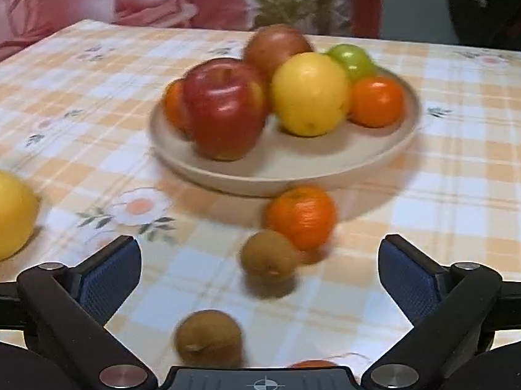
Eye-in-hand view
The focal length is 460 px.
the green fruit at column 353, row 60 is the destination; in depth from the camera, the loose mandarin goes farther
The red apple at column 224, row 107 sits, compared with the green fruit at column 353, row 60, to the left in the photo.
The vertical direction in the picture that takes the russet apple at column 279, row 48 to the red apple at column 224, row 107 is down.
the loose mandarin is the destination; in depth from the camera, the russet apple at column 279, row 48 goes closer
the on-screen vertical direction for getting the loose mandarin to the green fruit at column 353, row 60 is up
